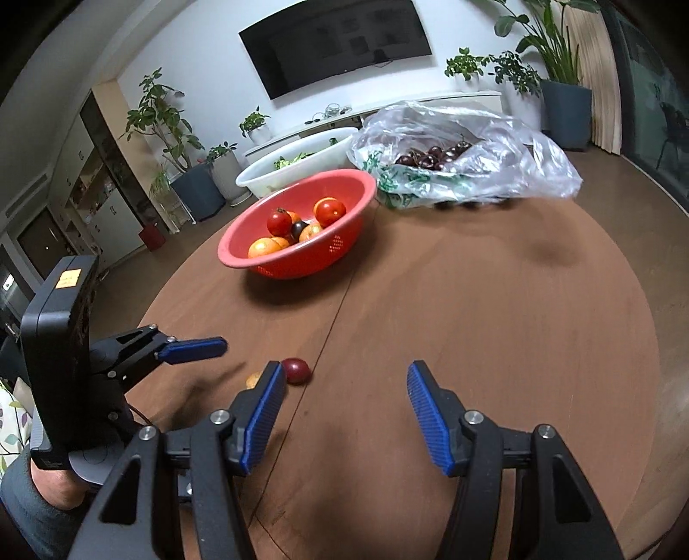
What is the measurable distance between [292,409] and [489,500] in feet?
0.514

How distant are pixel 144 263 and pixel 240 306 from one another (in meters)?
3.056

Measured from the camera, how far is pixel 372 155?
299 millimetres

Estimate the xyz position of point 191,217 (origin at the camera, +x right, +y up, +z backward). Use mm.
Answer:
(-1629, 871, -2349)

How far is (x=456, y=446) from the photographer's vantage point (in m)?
0.067

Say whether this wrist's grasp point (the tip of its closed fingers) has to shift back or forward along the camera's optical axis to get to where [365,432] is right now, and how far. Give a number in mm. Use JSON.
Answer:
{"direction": "forward", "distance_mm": 21}

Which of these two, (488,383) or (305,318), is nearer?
(488,383)

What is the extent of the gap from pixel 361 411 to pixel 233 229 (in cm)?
27.1

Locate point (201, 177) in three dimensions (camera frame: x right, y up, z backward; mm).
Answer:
(-1337, 1135, -1990)

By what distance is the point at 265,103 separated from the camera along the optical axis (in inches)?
67.24

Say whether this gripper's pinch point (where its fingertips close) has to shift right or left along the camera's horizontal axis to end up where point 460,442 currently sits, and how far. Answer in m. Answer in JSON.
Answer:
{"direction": "right", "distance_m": 0.035}

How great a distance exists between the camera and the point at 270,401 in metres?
0.094

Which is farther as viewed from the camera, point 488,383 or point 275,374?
point 488,383

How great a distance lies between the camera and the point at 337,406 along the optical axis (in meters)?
0.170

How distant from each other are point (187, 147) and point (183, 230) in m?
0.964

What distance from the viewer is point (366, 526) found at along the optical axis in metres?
0.108

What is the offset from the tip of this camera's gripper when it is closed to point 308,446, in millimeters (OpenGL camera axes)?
(-26, -61, -25)

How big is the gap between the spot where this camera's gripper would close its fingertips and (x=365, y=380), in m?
0.053

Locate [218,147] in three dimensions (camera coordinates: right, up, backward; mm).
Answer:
(-1116, 1328, -1826)

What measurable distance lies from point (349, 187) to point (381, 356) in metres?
0.220

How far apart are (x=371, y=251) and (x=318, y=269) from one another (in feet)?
0.192

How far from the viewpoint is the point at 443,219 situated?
27.4cm

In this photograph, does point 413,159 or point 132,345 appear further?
point 413,159

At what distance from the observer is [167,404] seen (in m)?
0.216

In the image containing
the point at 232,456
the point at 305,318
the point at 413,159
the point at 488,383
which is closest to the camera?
the point at 232,456

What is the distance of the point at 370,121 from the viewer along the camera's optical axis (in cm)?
32.4

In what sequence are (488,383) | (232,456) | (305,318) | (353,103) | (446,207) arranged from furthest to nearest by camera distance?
(353,103)
(446,207)
(305,318)
(488,383)
(232,456)
